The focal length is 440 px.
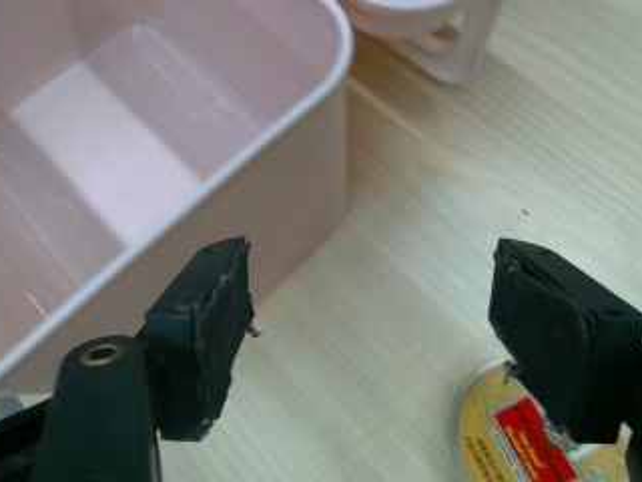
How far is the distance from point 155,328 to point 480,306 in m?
0.191

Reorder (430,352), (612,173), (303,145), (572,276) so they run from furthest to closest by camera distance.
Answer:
(612,173), (430,352), (303,145), (572,276)

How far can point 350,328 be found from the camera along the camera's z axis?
22.6 centimetres

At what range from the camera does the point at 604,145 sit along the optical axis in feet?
0.811

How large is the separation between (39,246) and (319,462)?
0.643 ft

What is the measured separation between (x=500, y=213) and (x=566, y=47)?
12.5 centimetres

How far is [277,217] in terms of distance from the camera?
0.543ft

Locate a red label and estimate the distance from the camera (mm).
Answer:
[518,430], 184 mm

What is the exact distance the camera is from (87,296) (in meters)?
0.108

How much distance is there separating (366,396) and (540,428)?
78 millimetres

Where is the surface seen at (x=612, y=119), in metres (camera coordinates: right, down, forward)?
(0.173, -0.072, 0.252)

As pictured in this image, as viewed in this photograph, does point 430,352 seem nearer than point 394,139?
Yes

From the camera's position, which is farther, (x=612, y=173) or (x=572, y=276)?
(x=612, y=173)

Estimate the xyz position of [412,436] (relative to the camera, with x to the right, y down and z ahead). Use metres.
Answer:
(0.044, 0.094, 0.207)

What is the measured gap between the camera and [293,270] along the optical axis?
0.782ft

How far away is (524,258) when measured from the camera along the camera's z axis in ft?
0.287

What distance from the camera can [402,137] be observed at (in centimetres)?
25.9

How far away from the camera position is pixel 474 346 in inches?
8.60
